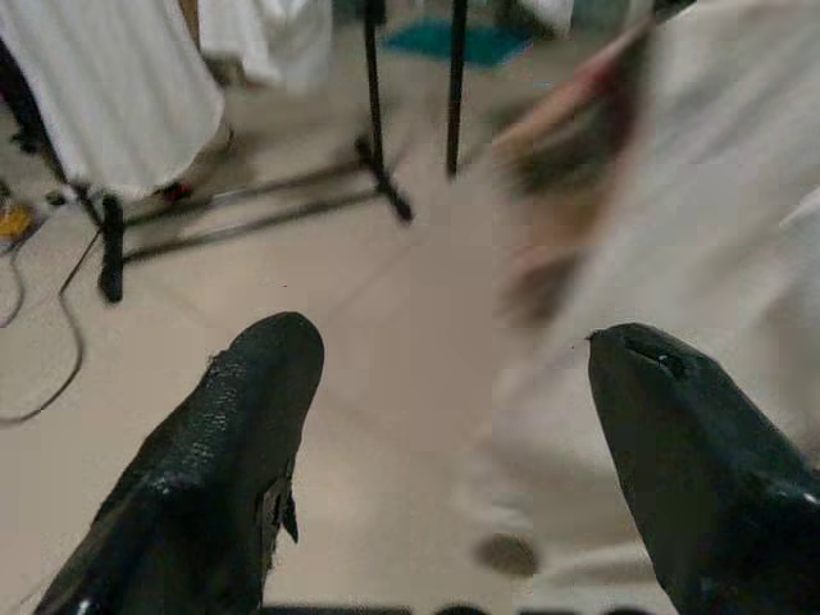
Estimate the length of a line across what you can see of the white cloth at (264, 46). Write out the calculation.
Real span ≈ 24.6 cm
Edges: (201, 46), (331, 46)
Span in pixels = 331 − 201 = 130 px
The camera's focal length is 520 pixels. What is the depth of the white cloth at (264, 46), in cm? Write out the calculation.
Depth = focal length × real span ÷ span in pixels = 520 × 24.6 ÷ 130 = 98.4 cm
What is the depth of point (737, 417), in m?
0.066
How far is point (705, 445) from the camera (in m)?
0.065
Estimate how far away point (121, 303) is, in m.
1.102
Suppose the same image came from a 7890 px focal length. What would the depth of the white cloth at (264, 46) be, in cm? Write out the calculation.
Depth = focal length × real span ÷ span in pixels = 7890 × 24.6 ÷ 130 = 1493.0 cm
